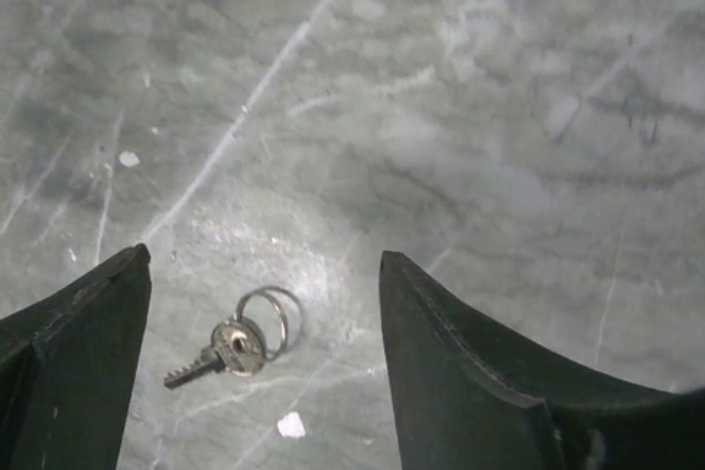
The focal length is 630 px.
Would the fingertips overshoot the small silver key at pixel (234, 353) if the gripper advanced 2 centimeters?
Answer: yep
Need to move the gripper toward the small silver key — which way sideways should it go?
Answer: left
